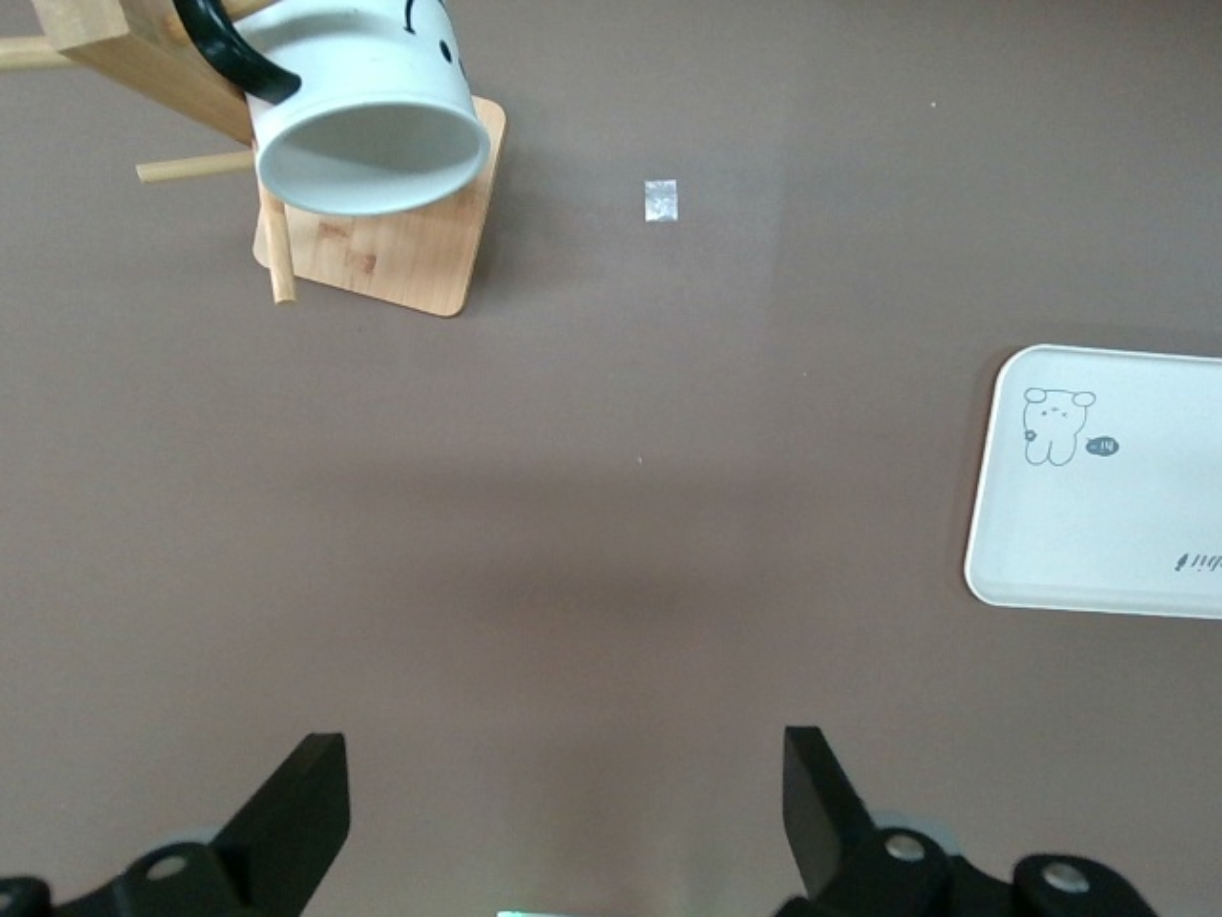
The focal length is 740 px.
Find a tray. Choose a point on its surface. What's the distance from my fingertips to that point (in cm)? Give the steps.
Where the fingertips would meet: pixel (570, 746), depth ≈ 16.4 cm
Tray: pixel (1096, 516), depth ≈ 61.5 cm
Forward = object depth - fingertip depth = 61.5 - 16.4 = 45.1 cm
Right of the fingertips ≈ 41.3 cm
Down from the fingertips ≈ -2.0 cm
Straight-line distance = sqrt(forward^2 + right^2 + down^2) = sqrt(45.1^2 + 41.3^2 + (-2.0)^2) = 61.2 cm
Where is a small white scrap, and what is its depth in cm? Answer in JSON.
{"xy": [659, 191], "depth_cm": 55.6}
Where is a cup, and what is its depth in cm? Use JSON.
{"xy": [354, 85], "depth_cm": 26.7}
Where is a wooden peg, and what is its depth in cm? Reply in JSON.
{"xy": [31, 52], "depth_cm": 24.9}
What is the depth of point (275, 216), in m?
0.333
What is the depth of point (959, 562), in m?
0.620
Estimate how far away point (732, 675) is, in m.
0.635
